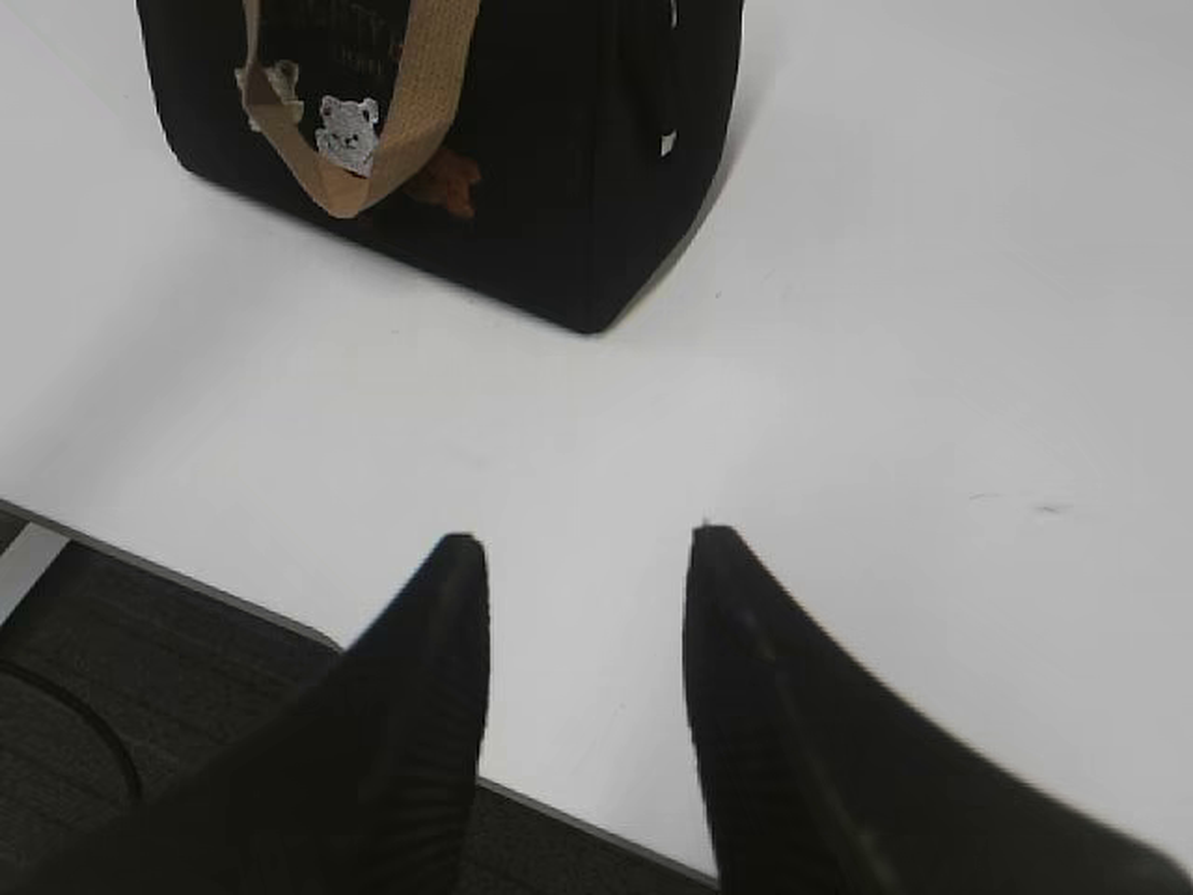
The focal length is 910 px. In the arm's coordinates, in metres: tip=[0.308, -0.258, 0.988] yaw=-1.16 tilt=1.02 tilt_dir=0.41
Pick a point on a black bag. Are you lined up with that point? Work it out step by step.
Black bag: pixel (541, 150)
Where the gripper would land if lowered straight down: (584, 870)
Error right in the picture ≈ -0.016 m
Error up in the picture ≈ 0.260 m
Picture right, in the arm's axes = (cos(yaw), sin(yaw)) = (cos(-1.16), sin(-1.16)) = (0.399, -0.917)
Picture up, in the arm's axes = (-sin(yaw), cos(yaw)) = (0.917, 0.399)
Move = error right × picture right + error up × picture up = -0.016 × (0.399, -0.917) + 0.260 × (0.917, 0.399) = (0.232, 0.118) m
Goal = tip + move = (0.308, -0.258) + (0.232, 0.118) = (0.540, -0.140) m
Distance to move = √(0.232² + 0.118²) = 0.260 m
Lined up (within 0.02 m)? 0.260 ≥ 0.02, so no
